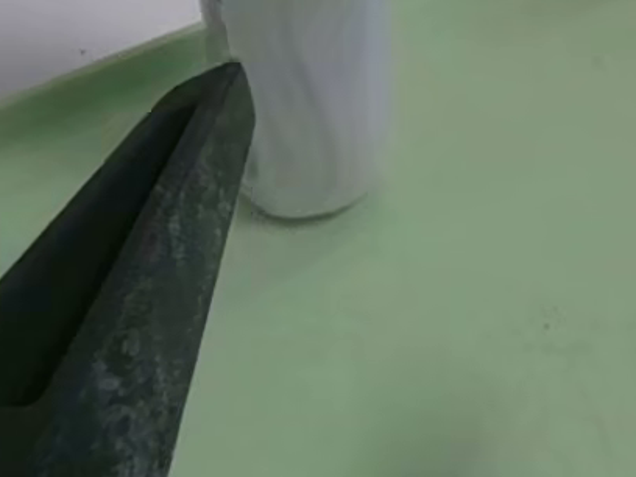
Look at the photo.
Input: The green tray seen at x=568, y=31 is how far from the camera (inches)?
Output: Around 11.2 inches.
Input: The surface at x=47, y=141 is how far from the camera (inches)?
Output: Around 10.7 inches.
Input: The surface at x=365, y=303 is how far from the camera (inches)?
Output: Around 9.5 inches.
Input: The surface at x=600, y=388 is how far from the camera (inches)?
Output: Around 8.9 inches.
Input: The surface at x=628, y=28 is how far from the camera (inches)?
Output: Around 11.2 inches.
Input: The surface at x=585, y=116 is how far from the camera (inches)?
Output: Around 10.6 inches.
